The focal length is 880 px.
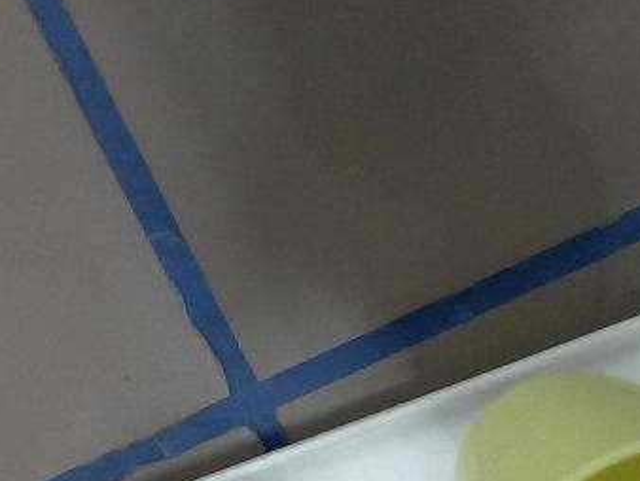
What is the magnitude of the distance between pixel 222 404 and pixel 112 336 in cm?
4.3

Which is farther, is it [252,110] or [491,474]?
[252,110]

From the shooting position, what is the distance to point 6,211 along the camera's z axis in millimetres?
293

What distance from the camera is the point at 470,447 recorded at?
0.209m

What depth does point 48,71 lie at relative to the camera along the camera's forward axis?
0.289 m

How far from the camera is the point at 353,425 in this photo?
0.290 metres

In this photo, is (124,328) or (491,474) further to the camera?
(124,328)

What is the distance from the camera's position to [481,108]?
28.4 centimetres

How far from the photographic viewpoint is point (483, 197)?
0.939 ft

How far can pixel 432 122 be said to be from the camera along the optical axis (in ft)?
0.935

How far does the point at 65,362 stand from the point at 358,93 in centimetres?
13.1

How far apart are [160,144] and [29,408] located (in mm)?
98

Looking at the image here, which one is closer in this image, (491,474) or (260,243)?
(491,474)

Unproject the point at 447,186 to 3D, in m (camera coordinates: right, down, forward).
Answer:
(0.042, -0.018, 0.286)

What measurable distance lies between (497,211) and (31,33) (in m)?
0.157

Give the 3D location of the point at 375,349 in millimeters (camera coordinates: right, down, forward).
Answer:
(19, 36, 291)

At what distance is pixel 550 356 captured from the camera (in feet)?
0.926

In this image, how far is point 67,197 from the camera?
292 millimetres

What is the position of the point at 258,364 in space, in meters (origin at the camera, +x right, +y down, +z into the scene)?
(-0.021, 0.042, 0.295)

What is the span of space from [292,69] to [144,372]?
0.364ft

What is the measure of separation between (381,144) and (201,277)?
7.3 cm
